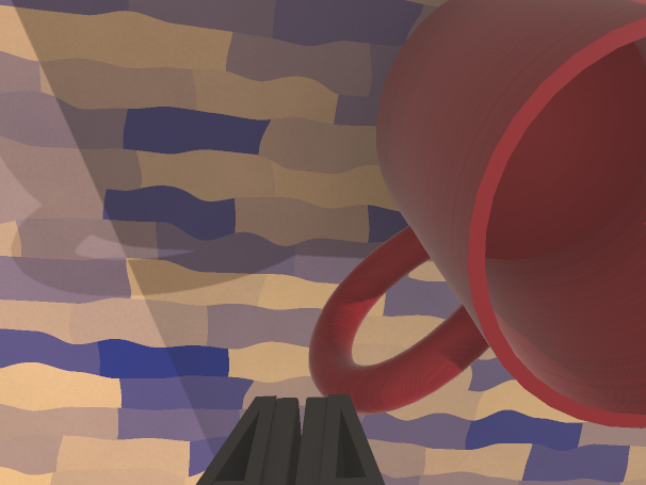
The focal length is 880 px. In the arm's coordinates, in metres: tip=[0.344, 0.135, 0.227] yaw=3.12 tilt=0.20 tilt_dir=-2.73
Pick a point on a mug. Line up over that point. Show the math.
Mug: at (603, 206)
Going straight down, the gripper lands at: (251, 155)
Gap right in the picture ≈ 0.095 m
Gap up in the picture ≈ -0.020 m
Picture right, in the arm's axes = (cos(yaw), sin(yaw)) = (cos(3.12), sin(3.12)) = (-1.000, 0.022)
Picture up, in the arm's axes = (-sin(yaw), cos(yaw)) = (-0.022, -1.000)
Move = gap right × picture right + gap up × picture up = 0.095 × (-1.000, 0.022) + (-0.020) × (-0.022, -1.000) = (-0.095, 0.022) m
Goal = tip + move = (0.344, 0.135) + (-0.095, 0.022) = (0.249, 0.157) m
Distance to move = √((-0.095)² + 0.022²) = 0.098 m
Lined up before moving (within 0.02 m)? 0.098 ≥ 0.02, so no
